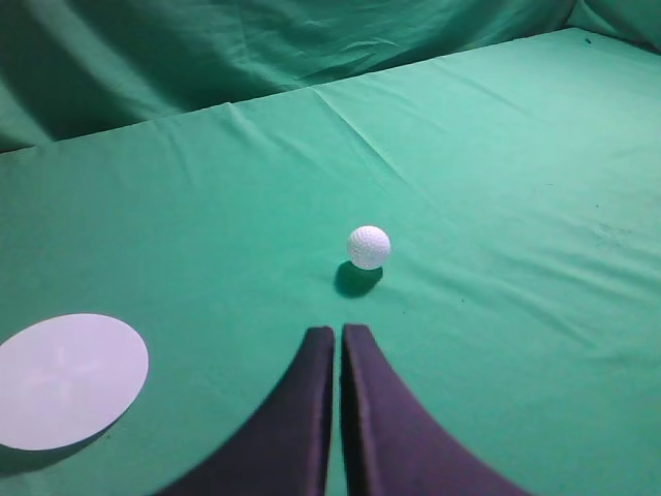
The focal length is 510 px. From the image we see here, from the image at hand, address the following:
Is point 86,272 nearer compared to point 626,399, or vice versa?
point 626,399

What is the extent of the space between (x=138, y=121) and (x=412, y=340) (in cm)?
52.7

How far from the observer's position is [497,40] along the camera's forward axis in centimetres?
91.4

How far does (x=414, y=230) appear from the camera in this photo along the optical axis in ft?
1.651

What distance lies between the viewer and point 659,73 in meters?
0.767

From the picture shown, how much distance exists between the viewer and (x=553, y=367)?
37.7 cm

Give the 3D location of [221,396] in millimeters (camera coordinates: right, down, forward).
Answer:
(-79, 120, 370)

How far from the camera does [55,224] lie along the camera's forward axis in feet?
1.757

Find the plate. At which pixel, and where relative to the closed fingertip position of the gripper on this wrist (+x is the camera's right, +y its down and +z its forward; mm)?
[66,378], offset (-196, 77, 257)

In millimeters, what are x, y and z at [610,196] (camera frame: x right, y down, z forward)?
(292, -35, 533)

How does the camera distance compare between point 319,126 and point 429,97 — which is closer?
point 319,126

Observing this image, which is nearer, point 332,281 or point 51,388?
point 51,388

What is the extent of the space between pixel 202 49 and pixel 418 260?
459mm

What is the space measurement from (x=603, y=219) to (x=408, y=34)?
479mm

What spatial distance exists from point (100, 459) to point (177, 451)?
50mm

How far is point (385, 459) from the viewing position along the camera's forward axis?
68 mm

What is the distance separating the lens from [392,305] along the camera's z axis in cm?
42.9

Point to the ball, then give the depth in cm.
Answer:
(369, 248), 43.5 cm

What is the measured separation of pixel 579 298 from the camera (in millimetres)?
427
